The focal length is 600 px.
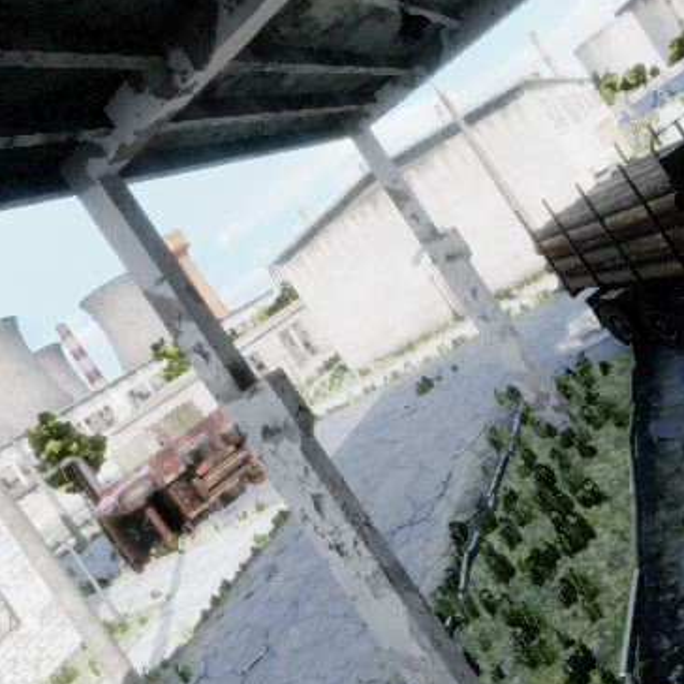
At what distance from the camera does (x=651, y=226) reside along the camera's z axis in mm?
10473

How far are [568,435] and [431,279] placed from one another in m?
19.5

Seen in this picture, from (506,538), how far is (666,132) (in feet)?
157

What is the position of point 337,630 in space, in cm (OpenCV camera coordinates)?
(-1, 513, 1187)

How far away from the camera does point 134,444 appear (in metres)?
45.9

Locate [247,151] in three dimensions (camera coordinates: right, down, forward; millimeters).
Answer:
(-1487, -3067, 9363)

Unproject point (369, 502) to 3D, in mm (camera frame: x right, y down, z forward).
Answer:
(791, 4052, 16450)

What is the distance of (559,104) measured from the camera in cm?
3208

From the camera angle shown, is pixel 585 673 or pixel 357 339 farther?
pixel 357 339

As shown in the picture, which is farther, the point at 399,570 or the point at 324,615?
the point at 324,615

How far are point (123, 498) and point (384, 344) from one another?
1461cm

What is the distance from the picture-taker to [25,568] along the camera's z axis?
72.3 feet

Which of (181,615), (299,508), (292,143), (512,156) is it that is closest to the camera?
(299,508)

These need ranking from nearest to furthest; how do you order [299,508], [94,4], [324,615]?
[94,4], [299,508], [324,615]

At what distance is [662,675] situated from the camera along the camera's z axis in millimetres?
6593

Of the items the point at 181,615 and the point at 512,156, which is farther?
the point at 512,156

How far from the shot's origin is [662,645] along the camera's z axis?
689 cm

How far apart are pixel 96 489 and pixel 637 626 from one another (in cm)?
4659

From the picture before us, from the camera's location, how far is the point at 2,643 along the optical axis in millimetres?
20852

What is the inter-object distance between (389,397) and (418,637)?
61.3 ft

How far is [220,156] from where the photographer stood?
879 cm

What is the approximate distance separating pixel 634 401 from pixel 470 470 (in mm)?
4092

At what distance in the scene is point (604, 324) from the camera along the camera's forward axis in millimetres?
14545
